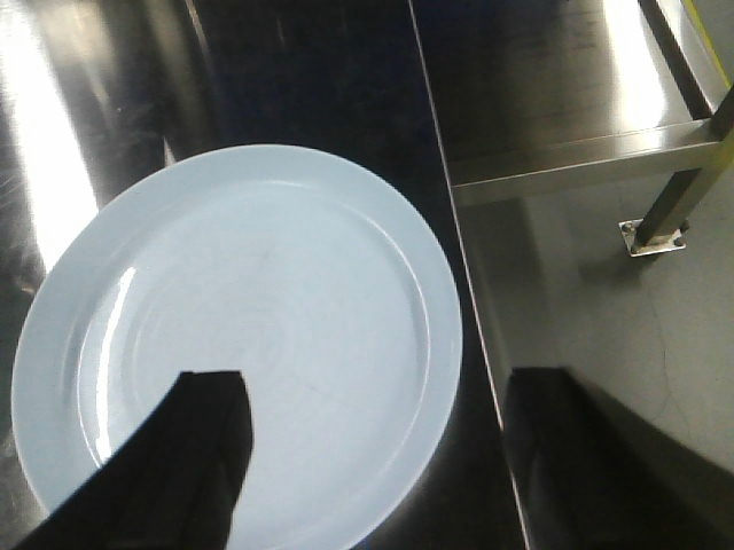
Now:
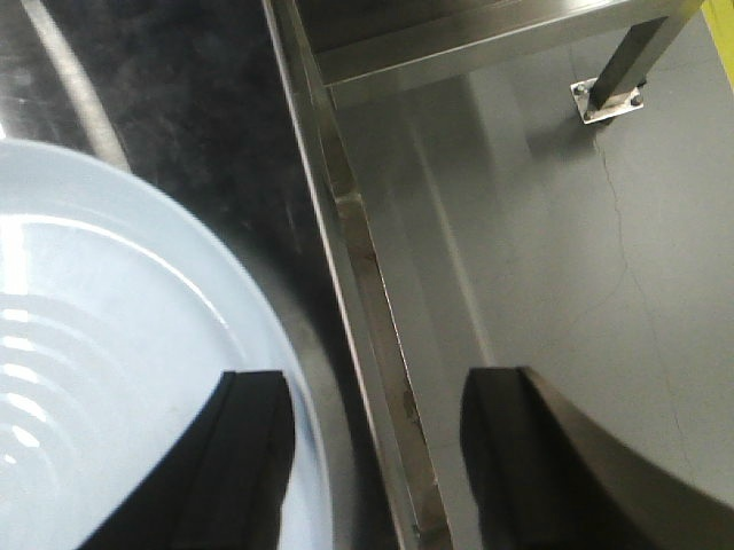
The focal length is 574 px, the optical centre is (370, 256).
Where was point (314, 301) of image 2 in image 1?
[450, 252]
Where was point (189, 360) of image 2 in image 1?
[375, 277]
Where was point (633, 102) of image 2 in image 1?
[676, 242]
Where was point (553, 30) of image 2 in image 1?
[604, 168]
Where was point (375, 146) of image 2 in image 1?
hidden
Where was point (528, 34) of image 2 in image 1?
[582, 169]
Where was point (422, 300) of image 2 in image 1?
hidden
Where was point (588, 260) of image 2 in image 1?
[633, 383]
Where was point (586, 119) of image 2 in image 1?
[633, 253]
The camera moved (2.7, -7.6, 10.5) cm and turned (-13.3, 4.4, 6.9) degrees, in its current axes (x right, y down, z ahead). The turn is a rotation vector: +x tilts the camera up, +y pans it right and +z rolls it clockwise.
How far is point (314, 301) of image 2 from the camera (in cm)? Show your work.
In image 1: (450, 252)
Lens distortion: small
With the camera's turn undone = (450, 252) rotated by (13.3, -4.4, -6.9) degrees = (398, 110)
Parallax in y = 110 − 301 = -191 px
Pixels from centre = 110 − 256 = -146 px
Depth = (focal length × move down − pixels from centre × move ahead) ÷ parallax = (574 × (-7.6) − (-146) × 10.5) ÷ (-191) = (-4362.4 − (-1533)) ÷ (-191) = -2829.4 ÷ (-191) = 14.8 cm
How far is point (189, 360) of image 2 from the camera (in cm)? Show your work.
In image 1: (375, 277)
Lens distortion: small
With the camera's turn undone = (375, 277) rotated by (13.3, -4.4, -6.9) degrees = (325, 144)
Parallax in y = 144 − 360 = -216 px
Pixels from centre = 144 − 256 = -112 px
Depth = (focal length × move down − pixels from centre × move ahead) ÷ parallax = (574 × (-7.6) − (-112) × 10.5) ÷ (-216) = (-4362.4 − (-1176)) ÷ (-216) = -3186.4 ÷ (-216) = 14.8 cm
